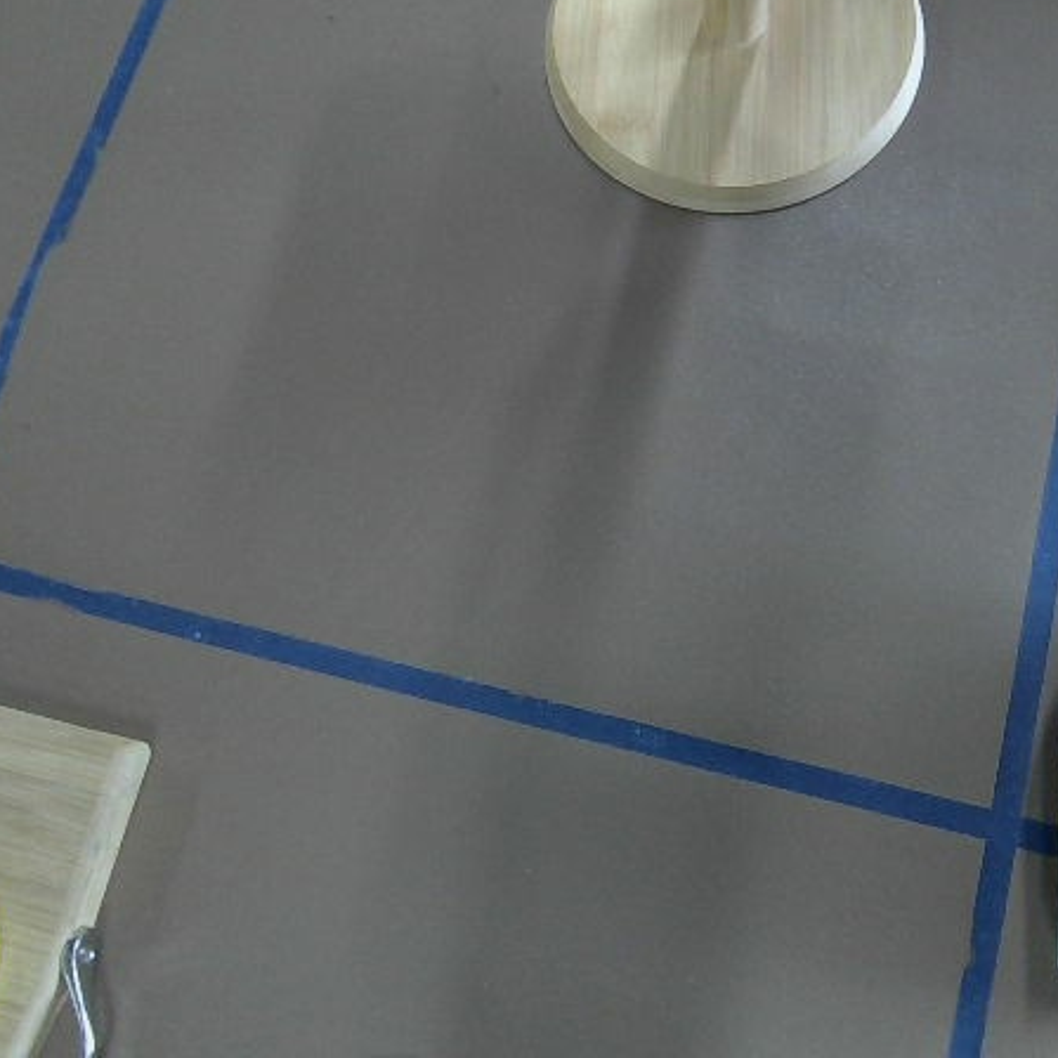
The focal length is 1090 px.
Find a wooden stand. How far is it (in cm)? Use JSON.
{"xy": [735, 64], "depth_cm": 43.0}
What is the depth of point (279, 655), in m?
0.391
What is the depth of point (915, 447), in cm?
40.0
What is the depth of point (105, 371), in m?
0.421
